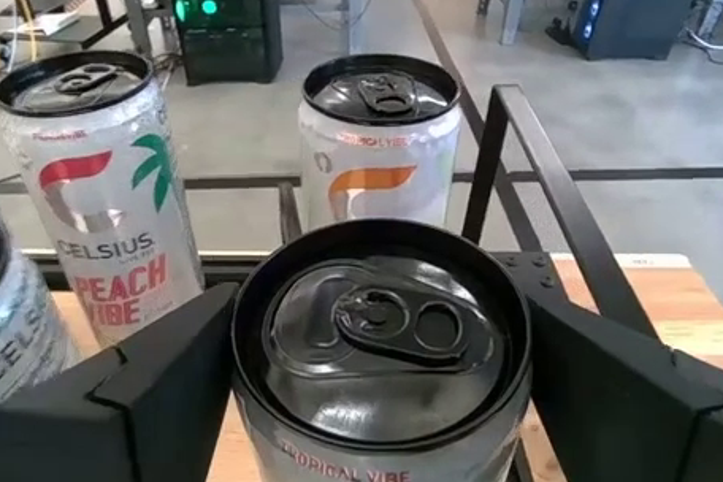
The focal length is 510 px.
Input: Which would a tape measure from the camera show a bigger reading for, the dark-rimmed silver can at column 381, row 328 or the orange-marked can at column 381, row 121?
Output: the orange-marked can
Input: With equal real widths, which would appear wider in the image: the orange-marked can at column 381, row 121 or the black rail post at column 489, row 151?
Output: the orange-marked can
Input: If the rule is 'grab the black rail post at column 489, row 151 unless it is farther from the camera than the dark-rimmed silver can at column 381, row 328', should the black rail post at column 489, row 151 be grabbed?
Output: no
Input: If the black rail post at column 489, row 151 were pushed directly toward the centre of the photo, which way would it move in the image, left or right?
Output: left
